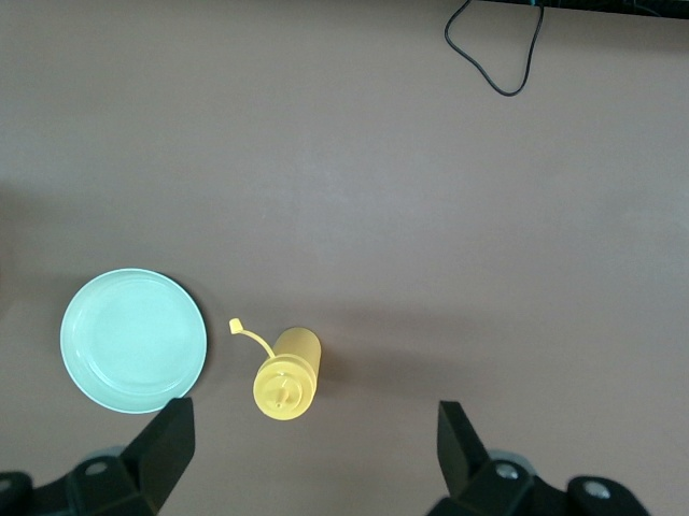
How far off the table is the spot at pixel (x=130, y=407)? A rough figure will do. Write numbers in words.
Two centimetres.
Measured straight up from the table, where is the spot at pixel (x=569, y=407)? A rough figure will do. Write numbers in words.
Zero centimetres.
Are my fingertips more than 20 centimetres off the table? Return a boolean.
True.
